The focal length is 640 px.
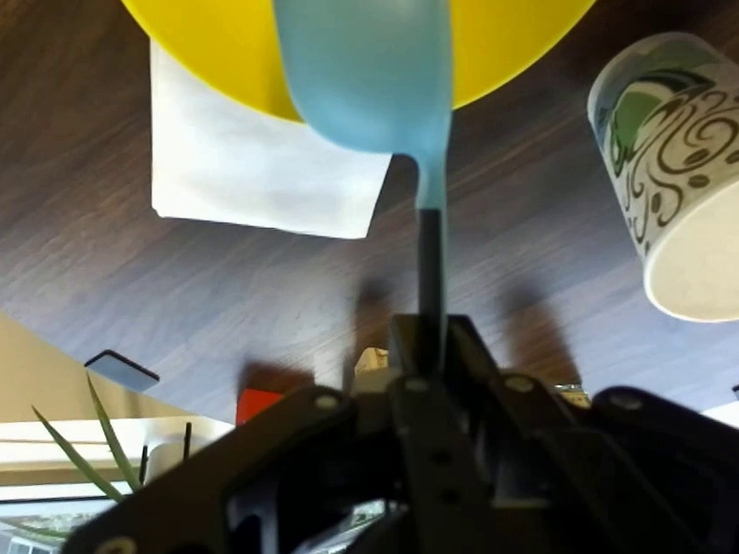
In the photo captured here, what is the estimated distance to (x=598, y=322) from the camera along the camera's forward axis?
19.04 inches

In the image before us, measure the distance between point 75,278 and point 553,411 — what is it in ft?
1.169

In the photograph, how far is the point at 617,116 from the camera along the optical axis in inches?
11.91

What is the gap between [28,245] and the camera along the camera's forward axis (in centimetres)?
37.4

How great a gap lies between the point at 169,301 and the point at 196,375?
0.090m

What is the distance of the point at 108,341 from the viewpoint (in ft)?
1.476

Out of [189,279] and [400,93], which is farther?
[189,279]

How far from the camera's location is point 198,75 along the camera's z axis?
0.228m

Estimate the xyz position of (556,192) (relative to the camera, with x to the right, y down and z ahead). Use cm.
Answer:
(10.7, -4.9, 38.3)

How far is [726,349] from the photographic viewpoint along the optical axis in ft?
1.725

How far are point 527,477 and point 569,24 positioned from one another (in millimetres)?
180

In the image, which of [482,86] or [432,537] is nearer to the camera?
[432,537]

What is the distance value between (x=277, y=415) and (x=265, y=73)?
17.4 cm

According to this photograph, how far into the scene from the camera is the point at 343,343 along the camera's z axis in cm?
47.6

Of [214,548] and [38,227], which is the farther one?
[38,227]

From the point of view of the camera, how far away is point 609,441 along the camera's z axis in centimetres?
10.4

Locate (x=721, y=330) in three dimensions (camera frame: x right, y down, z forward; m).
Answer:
(0.262, 0.041, 0.506)

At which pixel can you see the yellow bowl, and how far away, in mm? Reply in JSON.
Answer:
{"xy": [219, 43], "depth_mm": 236}
